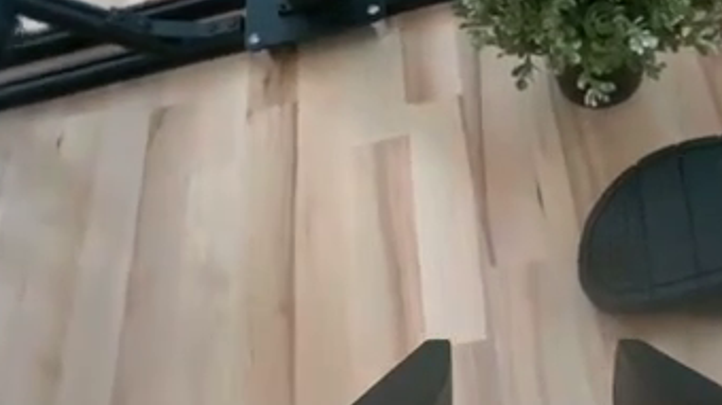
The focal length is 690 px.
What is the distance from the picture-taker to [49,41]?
0.73 m

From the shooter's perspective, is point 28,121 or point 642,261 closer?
point 642,261

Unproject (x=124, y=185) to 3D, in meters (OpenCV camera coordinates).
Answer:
(-0.196, -0.013, 0.622)

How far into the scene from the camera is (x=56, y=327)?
1.867ft

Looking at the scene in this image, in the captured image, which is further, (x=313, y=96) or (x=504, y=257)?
(x=313, y=96)

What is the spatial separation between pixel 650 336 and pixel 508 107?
0.21 m

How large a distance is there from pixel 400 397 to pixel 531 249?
39.8 cm

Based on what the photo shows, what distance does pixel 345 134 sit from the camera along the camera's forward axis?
1.868 ft

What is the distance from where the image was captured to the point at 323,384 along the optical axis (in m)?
0.47

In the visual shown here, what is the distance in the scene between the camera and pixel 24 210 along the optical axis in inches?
25.44

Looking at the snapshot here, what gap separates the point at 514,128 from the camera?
0.52m

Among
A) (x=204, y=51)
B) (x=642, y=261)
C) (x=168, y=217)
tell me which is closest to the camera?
(x=642, y=261)

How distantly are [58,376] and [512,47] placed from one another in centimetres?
40.8

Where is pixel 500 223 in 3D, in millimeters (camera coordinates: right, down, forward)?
(100, 15, 480)

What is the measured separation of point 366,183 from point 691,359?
0.883ft

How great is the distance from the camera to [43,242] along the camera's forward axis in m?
0.62

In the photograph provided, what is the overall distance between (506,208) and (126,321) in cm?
29.9

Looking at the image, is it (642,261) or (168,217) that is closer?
(642,261)

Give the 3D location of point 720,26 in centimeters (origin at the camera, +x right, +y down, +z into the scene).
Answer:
(20.4, -10.1, 36.7)

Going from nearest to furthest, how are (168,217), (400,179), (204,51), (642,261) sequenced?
(642,261)
(400,179)
(168,217)
(204,51)

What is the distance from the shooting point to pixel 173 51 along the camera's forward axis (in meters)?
0.66

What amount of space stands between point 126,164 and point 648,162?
1.440 feet

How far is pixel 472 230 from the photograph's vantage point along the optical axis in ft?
1.59
